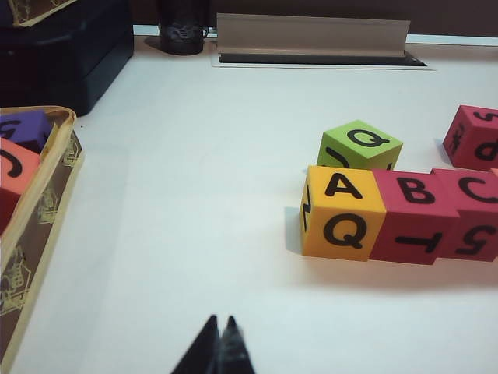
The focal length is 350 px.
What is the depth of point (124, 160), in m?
0.353
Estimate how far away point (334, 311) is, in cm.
23.5
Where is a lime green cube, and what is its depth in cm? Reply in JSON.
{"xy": [359, 145], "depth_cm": 30.8}
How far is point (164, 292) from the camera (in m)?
0.238
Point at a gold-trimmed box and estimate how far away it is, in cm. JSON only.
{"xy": [38, 202], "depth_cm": 24.1}
